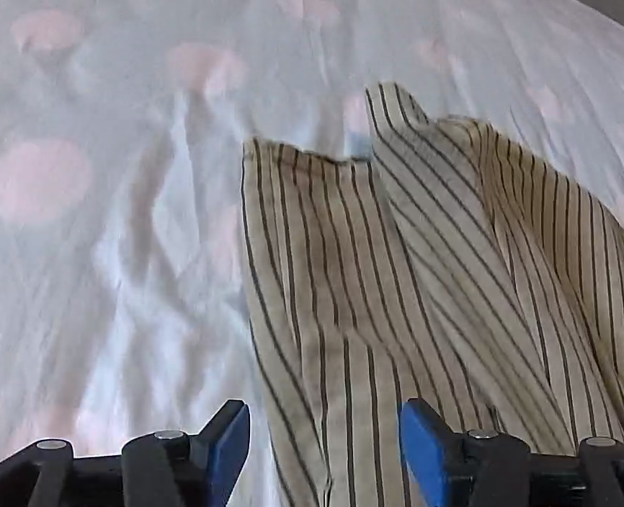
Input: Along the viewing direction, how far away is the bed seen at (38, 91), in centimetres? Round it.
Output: Measured from the camera, the bed seen at (38, 91) is 33cm away.
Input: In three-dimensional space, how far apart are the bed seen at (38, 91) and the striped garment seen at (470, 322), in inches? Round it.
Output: Straight-line distance, the bed seen at (38, 91) to the striped garment seen at (470, 322): 13in.
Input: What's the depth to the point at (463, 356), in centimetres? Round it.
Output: The distance between the lens and the point at (463, 356) is 27cm.
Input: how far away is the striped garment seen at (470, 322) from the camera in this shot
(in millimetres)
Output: From the lens, the striped garment seen at (470, 322) is about 286mm away.
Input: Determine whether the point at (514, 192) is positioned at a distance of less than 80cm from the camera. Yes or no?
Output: yes
